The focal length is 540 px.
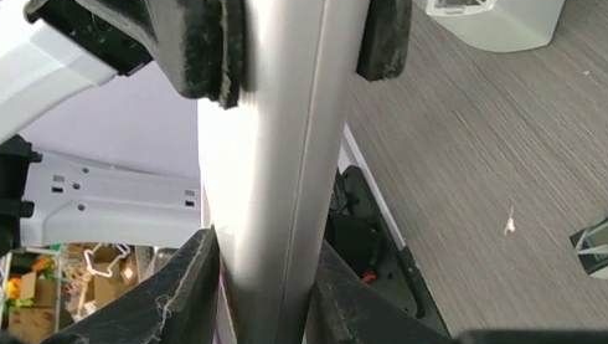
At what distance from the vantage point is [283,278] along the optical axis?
10.0 cm

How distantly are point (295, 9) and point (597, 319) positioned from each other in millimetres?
378

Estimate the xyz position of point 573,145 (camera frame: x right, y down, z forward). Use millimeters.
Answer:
(199, -19, 409)

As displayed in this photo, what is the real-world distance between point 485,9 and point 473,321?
9.80 inches

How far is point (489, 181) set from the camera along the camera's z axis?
0.47 m

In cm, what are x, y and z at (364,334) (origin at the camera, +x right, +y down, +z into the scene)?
(0.9, 2.4, 7.8)

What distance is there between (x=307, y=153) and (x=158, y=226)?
0.38 metres

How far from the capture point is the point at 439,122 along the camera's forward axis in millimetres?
531

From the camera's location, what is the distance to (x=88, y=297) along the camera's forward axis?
3.40 meters

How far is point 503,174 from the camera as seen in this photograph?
17.90 inches

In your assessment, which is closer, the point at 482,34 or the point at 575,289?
the point at 575,289

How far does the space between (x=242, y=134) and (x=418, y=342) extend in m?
0.04

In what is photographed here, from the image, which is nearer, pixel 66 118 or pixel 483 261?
pixel 483 261

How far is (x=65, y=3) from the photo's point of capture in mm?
238

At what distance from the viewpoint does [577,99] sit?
0.41 m

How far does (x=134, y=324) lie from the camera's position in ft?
0.26

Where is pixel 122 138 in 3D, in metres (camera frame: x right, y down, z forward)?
(-0.263, -0.048, 0.760)

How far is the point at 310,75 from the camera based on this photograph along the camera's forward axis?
7.3 centimetres

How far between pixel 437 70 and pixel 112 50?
36.9 cm

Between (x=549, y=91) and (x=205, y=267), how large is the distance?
15.57 inches

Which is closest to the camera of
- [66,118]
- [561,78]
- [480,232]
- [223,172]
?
[223,172]

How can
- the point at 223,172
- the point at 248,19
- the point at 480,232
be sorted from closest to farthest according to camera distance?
the point at 248,19
the point at 223,172
the point at 480,232

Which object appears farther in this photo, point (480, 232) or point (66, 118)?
point (66, 118)
